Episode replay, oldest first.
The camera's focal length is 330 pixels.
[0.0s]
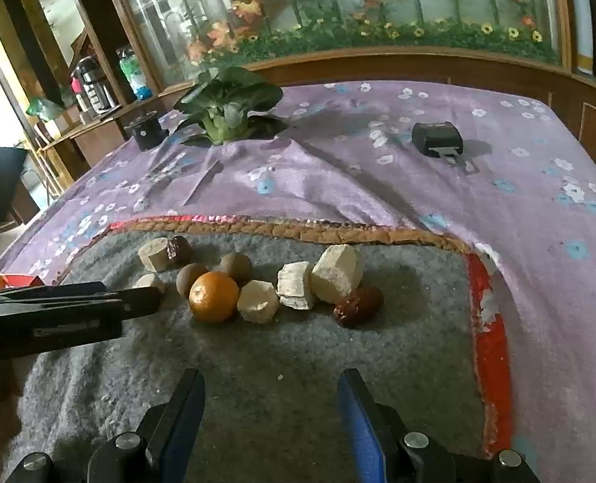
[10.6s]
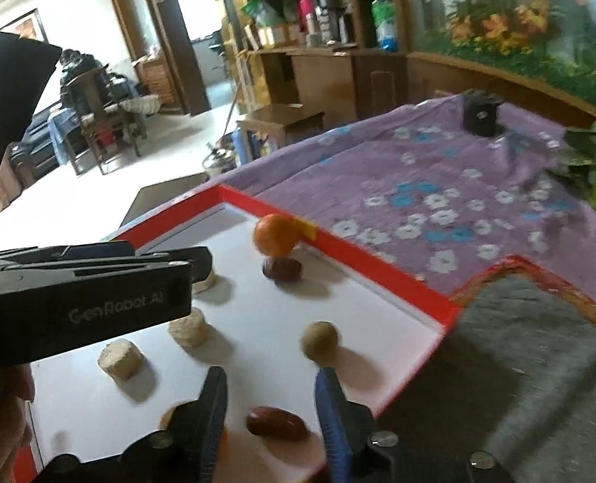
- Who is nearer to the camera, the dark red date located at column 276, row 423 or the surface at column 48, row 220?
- The dark red date located at column 276, row 423
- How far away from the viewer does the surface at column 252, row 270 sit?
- 25.3 centimeters
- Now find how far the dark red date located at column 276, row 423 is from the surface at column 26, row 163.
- 454.1 centimeters
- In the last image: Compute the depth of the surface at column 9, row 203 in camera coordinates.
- 290.7 centimeters
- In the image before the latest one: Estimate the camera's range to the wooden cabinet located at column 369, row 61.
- 109.9 centimeters
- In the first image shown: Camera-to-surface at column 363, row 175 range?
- 32.1 centimeters
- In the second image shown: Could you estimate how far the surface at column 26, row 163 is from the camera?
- 300.9 centimeters
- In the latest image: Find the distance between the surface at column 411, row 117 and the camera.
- 48.5 centimeters
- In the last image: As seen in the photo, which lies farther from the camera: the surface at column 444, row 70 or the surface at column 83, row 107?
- The surface at column 83, row 107
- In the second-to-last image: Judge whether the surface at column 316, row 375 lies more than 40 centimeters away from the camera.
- No
